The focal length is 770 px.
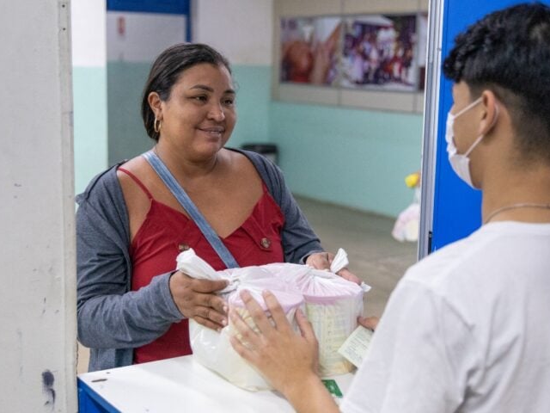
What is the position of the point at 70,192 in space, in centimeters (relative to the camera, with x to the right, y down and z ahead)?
(-40, -3, 153)

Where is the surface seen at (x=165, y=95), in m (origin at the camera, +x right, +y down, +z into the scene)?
(-0.31, -0.31, 2.18)

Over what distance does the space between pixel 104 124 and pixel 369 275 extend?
120 inches

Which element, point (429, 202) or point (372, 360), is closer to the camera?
point (372, 360)

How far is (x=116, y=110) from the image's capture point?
318 inches

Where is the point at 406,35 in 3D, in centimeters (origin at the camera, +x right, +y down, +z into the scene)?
(132, -171, 774)

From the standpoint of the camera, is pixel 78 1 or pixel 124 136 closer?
pixel 78 1

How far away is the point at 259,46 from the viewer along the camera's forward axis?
9.16 m

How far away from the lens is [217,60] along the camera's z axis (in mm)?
2214

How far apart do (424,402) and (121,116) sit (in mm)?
7404

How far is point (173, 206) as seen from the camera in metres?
2.08

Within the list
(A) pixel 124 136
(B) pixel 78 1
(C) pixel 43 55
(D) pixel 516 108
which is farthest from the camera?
(A) pixel 124 136

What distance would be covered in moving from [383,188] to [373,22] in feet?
5.75

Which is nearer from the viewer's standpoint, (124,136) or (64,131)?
(64,131)

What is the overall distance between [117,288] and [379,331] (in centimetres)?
109

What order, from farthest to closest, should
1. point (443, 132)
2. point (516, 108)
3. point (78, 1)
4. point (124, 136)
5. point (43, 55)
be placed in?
point (124, 136), point (78, 1), point (443, 132), point (43, 55), point (516, 108)

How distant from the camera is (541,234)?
1061 mm

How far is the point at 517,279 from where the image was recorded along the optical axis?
1.02 meters

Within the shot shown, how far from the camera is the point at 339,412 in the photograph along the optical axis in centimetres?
129

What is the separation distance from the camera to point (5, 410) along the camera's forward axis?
1537 millimetres

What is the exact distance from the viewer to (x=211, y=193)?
7.16 feet

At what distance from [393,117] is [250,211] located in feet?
18.9

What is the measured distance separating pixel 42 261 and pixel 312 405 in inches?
23.2
